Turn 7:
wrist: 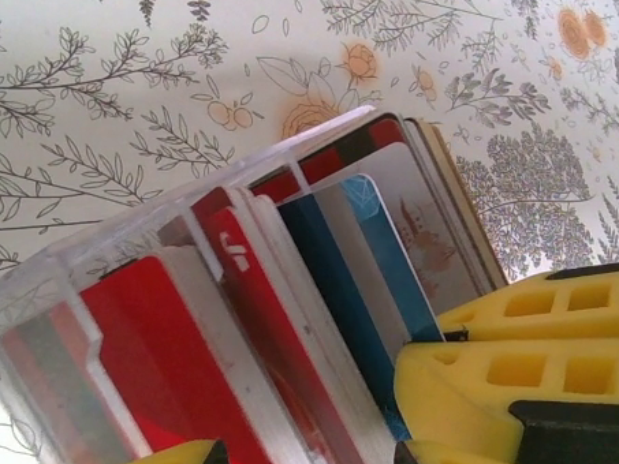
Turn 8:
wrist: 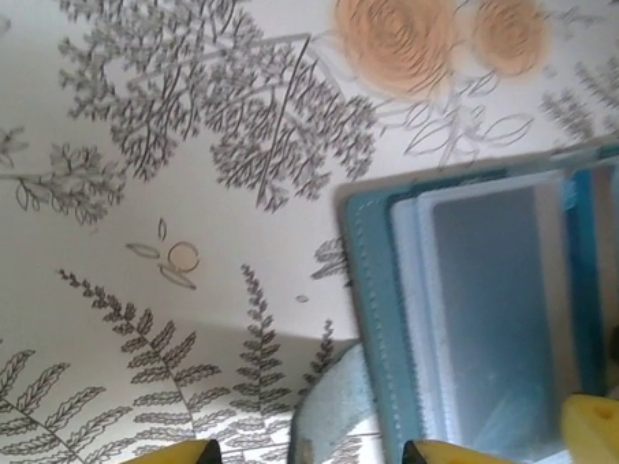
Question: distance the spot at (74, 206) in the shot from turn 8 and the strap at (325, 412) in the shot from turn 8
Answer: Approx. 3.3 inches

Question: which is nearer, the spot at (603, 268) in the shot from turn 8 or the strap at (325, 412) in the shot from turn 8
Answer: The strap at (325, 412) in the shot from turn 8

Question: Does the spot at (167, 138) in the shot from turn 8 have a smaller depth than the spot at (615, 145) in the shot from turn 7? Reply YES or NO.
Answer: YES

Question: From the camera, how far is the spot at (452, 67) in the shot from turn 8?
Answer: Approx. 6.5 inches

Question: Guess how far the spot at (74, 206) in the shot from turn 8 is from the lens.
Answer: Approx. 4.8 inches

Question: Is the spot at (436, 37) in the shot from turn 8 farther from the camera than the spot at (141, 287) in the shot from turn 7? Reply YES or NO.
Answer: YES

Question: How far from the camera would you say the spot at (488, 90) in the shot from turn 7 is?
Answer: Approx. 12.7 inches

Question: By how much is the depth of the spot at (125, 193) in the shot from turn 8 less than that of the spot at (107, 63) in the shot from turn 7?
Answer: 2.4 inches

